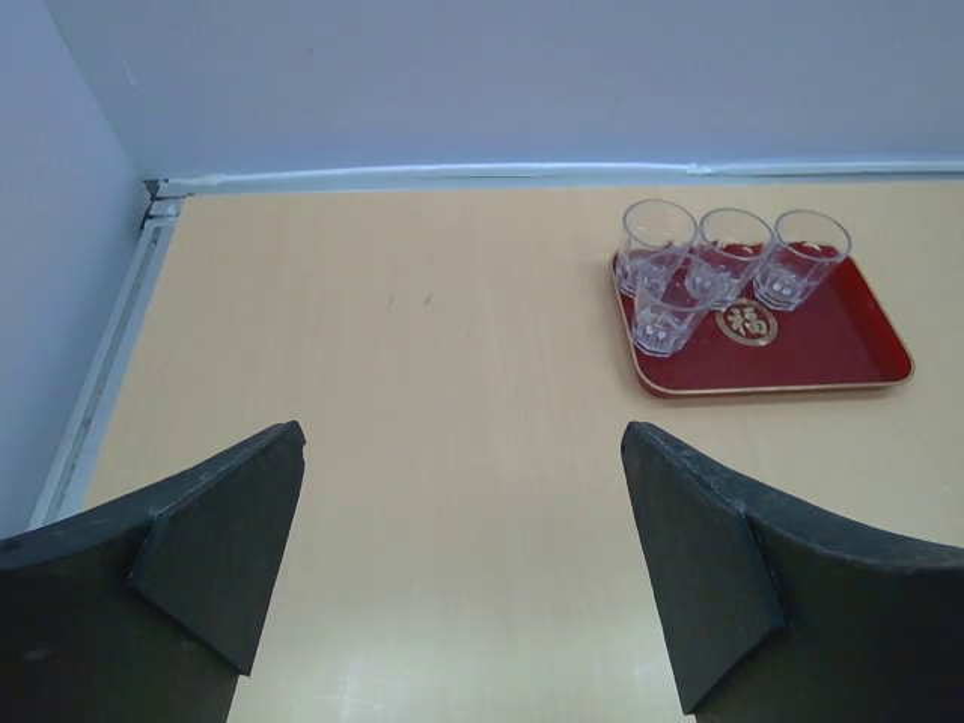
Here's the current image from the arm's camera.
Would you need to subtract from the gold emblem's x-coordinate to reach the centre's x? yes
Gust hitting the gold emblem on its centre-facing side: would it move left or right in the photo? right
